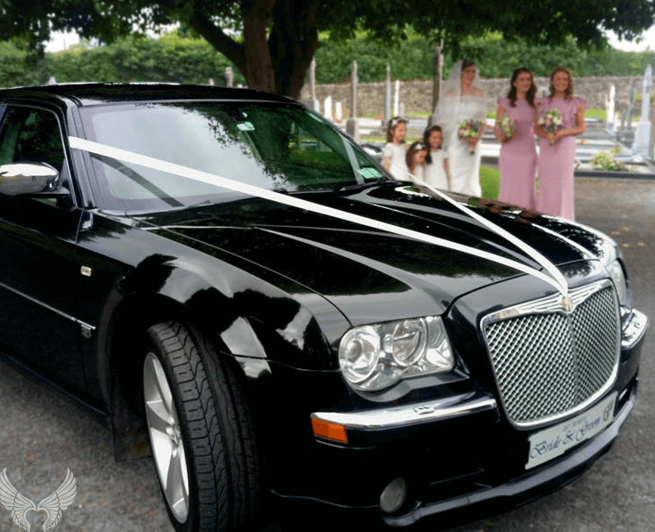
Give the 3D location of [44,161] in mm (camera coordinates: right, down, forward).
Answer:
(-1462, -541, 3697)

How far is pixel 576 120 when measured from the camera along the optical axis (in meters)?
9.00

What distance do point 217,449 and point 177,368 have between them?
32 centimetres

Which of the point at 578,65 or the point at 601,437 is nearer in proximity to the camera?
the point at 601,437

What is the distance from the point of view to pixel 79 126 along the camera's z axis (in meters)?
3.46

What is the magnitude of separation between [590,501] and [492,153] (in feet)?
72.0

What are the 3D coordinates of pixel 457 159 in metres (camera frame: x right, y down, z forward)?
(1.77, -1.44, 9.72)

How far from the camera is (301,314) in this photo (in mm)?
2319

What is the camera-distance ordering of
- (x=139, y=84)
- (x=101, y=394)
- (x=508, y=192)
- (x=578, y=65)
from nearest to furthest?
(x=101, y=394), (x=139, y=84), (x=508, y=192), (x=578, y=65)

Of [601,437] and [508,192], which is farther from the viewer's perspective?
[508,192]

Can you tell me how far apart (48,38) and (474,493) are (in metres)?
9.84

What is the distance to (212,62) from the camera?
48.3m

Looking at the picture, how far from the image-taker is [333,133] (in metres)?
4.37

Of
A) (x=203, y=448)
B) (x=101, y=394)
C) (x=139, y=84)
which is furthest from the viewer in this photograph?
(x=139, y=84)

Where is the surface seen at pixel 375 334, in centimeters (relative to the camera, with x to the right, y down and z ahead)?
(15, 22, 233)

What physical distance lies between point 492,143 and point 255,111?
26.8m

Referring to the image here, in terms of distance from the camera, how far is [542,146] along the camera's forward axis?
9.28 metres

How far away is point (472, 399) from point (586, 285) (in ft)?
2.65

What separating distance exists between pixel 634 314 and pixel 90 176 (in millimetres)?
2653

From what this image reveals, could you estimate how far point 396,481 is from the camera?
2.34 meters

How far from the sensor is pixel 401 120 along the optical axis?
9.18 metres

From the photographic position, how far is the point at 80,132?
3439 mm

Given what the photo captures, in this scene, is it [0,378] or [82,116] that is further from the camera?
[0,378]
